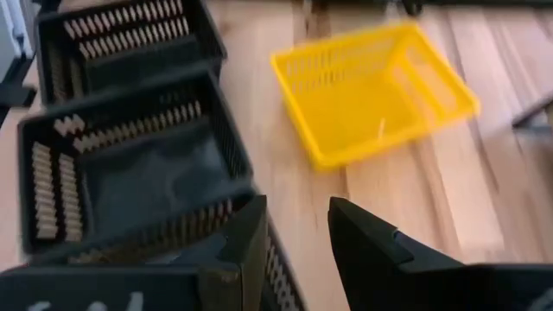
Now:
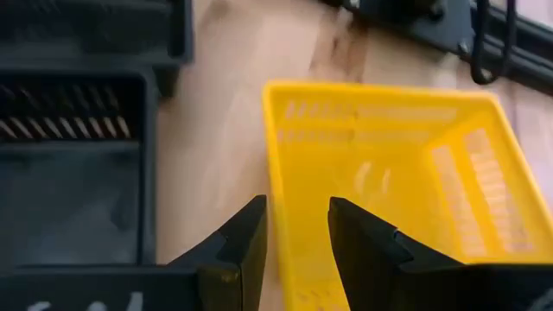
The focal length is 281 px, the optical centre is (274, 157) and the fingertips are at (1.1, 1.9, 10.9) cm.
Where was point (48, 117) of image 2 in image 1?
[154, 114]
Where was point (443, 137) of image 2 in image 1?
[393, 59]
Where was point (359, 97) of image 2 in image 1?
[332, 48]
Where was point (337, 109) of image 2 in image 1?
[320, 60]
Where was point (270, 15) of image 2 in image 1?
[257, 20]
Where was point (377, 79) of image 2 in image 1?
[341, 34]
